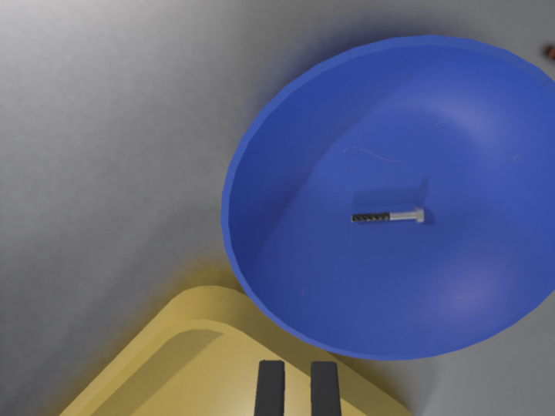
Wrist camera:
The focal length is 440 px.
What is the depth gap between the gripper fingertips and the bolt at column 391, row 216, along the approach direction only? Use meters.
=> around 0.087 m
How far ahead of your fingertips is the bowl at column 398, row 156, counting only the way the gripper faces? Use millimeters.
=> around 93 mm
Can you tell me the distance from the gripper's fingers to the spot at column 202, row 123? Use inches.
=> around 4.5 in
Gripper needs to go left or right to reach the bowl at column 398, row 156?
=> right
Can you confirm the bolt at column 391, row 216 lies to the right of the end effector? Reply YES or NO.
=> YES
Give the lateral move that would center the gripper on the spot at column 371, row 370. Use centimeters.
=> 4.4 cm right
